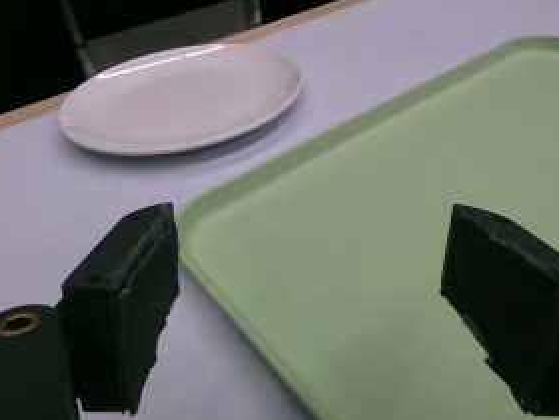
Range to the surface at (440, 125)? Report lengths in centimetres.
31.4cm

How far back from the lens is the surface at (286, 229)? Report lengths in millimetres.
247mm

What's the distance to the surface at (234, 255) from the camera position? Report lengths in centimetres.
23.5cm

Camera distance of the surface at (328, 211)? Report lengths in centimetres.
25.6cm

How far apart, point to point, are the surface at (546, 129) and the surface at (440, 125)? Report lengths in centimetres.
6.9cm

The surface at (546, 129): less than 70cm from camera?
yes

